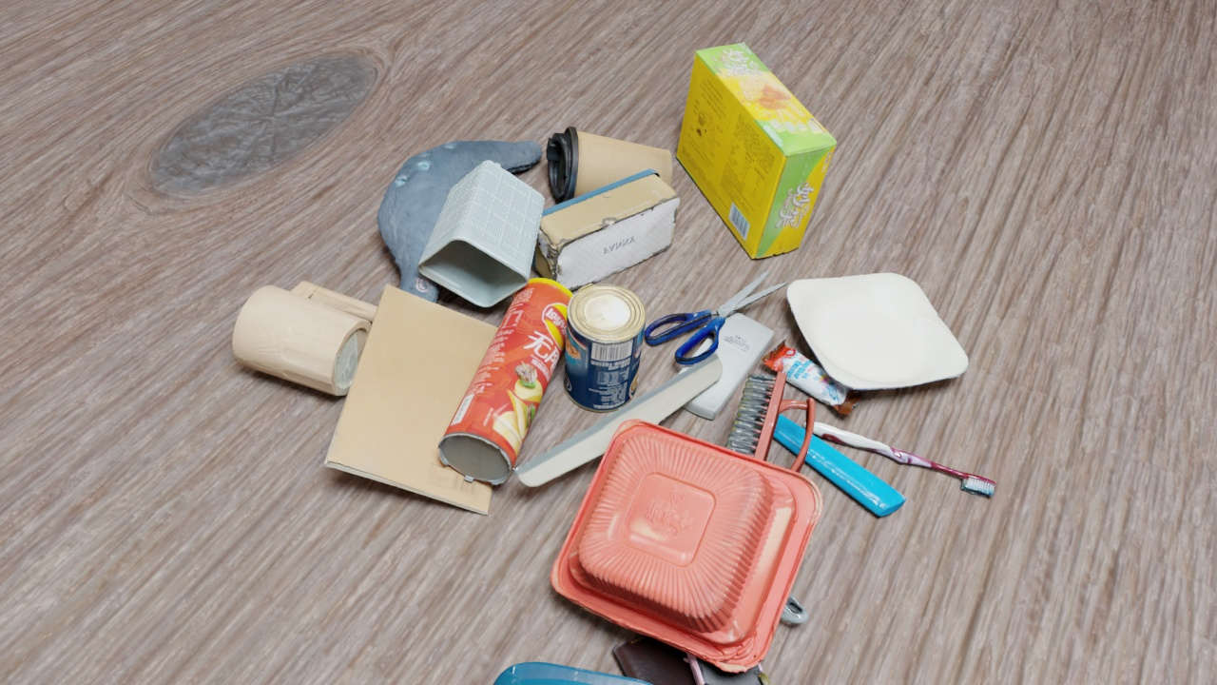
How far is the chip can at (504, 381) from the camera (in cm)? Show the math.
Opposite edges: (561, 285), (465, 478)
Physical size across the view: about 20.6 cm
Size in the image = sqrt((561 - 465)^2 + (478 - 285)^2) = 216 px
Focal length: about 870 px
Depth = focal length * physical size / size in the image = 870 * 20.6 / 216 = 83.0 cm
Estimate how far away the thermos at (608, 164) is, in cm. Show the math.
Opposite edges: (547, 175), (670, 152)
Physical size across the view: about 14.9 cm
Size in the image = sqrt((670 - 547)^2 + (175 - 152)^2) = 125 px
Depth = focal length * physical size / size in the image = 870 * 14.9 / 125 = 103.7 cm
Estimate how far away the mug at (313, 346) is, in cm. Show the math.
Opposite edges: (239, 311), (361, 353)
Physical size across the view: about 12.8 cm
Size in the image = sqrt((361 - 239)^2 + (353 - 311)^2) = 129 px
Depth = focal length * physical size / size in the image = 870 * 12.8 / 129 = 86.3 cm
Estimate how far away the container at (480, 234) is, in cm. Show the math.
Opposite edges: (514, 176), (462, 297)
Physical size across the view: about 13.6 cm
Size in the image = sqrt((514 - 462)^2 + (297 - 176)^2) = 132 px
Depth = focal length * physical size / size in the image = 870 * 13.6 / 132 = 89.6 cm
